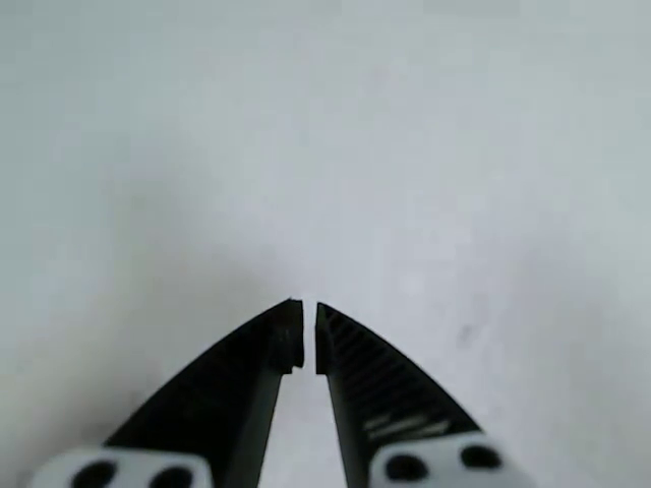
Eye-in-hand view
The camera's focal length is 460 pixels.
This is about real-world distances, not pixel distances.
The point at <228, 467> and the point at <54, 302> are 16.2 cm apart.
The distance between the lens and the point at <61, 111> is 25.4 cm.
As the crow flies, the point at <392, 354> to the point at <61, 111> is 23.9 cm.
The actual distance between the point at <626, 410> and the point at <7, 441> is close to 23.3 cm.
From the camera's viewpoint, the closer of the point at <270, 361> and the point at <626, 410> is the point at <270, 361>.
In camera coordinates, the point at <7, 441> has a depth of 17.3 cm.
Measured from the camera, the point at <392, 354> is 10.9 cm away.
